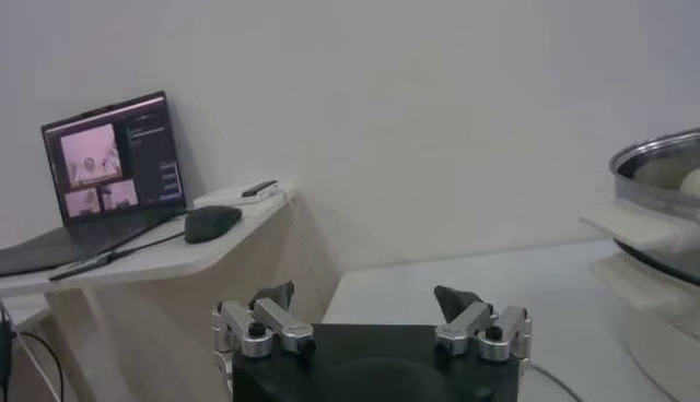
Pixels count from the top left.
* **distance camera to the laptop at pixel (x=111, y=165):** 0.796 m
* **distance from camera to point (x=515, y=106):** 0.631 m
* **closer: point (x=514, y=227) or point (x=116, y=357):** Point (x=514, y=227)
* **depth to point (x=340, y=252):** 0.778 m
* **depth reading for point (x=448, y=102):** 0.653 m
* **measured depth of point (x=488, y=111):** 0.644 m
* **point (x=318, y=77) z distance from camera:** 0.690 m
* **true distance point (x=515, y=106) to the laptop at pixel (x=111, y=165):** 0.847 m
